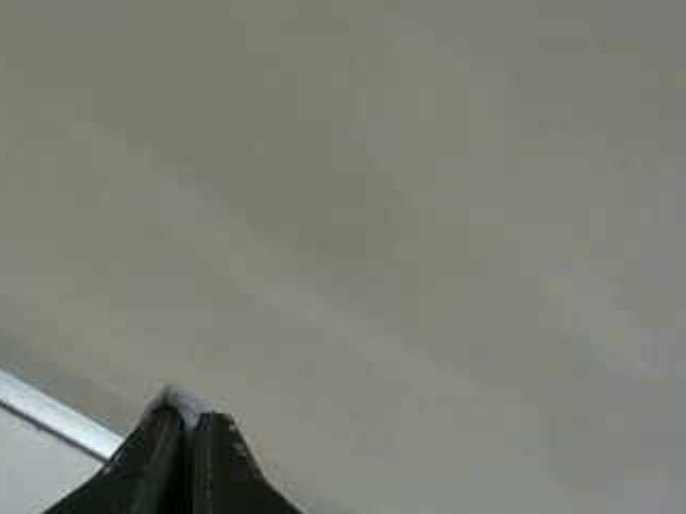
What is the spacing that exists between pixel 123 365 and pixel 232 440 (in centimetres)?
39.6

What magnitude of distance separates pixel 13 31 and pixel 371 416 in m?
0.295

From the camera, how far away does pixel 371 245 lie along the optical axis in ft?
1.302

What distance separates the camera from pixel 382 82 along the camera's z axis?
1.092 ft

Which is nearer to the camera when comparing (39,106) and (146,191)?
(39,106)

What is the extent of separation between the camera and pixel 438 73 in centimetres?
32.7

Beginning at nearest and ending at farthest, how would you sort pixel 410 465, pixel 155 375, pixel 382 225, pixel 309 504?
pixel 382 225 → pixel 155 375 → pixel 410 465 → pixel 309 504

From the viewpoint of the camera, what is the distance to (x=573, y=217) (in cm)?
37.1

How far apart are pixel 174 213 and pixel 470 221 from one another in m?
0.136

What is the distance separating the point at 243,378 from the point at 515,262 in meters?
0.181

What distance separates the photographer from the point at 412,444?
0.520 meters

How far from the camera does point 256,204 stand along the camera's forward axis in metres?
0.387

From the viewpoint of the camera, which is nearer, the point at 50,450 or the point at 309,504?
the point at 50,450

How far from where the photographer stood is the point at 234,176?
1.232 feet

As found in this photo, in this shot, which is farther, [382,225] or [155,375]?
[155,375]

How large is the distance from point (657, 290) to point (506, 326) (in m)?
0.069

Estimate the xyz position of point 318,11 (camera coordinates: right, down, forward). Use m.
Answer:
(-0.010, -0.088, 0.313)

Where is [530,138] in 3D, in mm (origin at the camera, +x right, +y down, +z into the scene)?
(71, -45, 345)

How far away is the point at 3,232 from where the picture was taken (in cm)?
42.2

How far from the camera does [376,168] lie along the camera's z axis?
364mm

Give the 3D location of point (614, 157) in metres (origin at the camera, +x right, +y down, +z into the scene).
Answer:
(0.103, -0.037, 0.346)

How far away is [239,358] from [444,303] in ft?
0.418

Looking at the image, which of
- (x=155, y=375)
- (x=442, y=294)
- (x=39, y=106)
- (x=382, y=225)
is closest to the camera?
(x=39, y=106)
